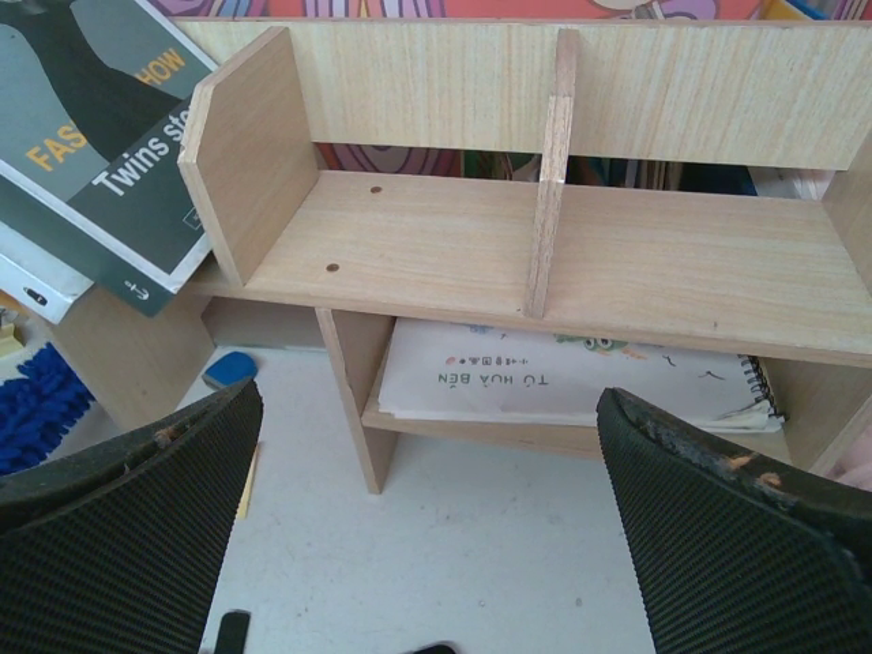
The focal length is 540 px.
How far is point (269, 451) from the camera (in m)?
0.545
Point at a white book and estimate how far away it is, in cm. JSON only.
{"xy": [34, 275], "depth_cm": 29.1}
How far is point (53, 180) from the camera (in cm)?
27.5
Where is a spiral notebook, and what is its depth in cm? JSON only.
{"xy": [473, 374], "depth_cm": 42.2}
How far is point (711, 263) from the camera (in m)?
0.329
